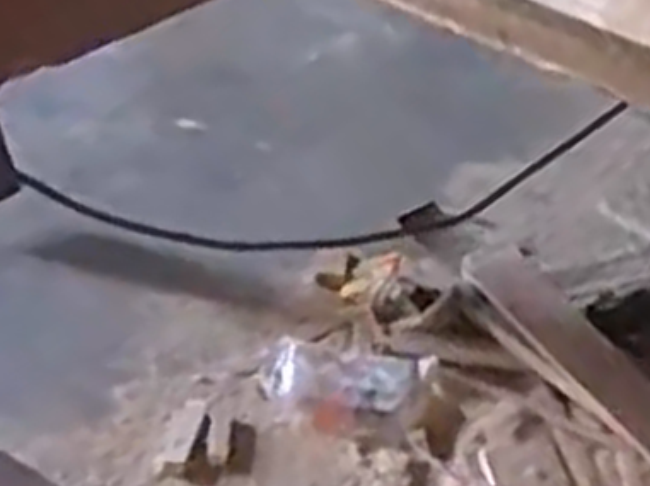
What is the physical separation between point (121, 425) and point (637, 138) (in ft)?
3.019

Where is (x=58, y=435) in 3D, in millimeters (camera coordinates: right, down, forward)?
(-255, 186, 1312)

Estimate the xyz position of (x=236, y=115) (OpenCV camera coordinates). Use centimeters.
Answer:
(-12.0, -17.4, 185.5)

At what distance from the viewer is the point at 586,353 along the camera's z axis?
137.5 cm

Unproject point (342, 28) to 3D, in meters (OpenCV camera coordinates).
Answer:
(0.028, -0.340, 2.140)

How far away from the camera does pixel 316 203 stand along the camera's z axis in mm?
1739

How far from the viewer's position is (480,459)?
50.91 inches

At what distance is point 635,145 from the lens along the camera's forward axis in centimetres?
188.7

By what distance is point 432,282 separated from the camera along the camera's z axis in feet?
5.050

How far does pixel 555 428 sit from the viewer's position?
4.385ft

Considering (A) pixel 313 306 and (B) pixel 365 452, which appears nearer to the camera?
(B) pixel 365 452

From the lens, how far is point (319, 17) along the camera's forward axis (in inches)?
84.10

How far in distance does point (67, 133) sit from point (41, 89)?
70 mm

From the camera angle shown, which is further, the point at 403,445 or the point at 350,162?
the point at 350,162

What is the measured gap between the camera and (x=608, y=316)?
1.444m

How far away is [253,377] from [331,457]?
0.134 metres

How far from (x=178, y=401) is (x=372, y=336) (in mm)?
219

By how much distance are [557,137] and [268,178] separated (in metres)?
0.408

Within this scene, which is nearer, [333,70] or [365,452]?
[365,452]

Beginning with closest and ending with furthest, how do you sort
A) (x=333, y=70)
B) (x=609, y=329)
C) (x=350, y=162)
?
(x=609, y=329) < (x=350, y=162) < (x=333, y=70)

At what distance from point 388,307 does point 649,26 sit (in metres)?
1.209

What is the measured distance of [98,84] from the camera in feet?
6.144

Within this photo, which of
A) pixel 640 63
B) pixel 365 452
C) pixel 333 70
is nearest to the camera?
pixel 640 63
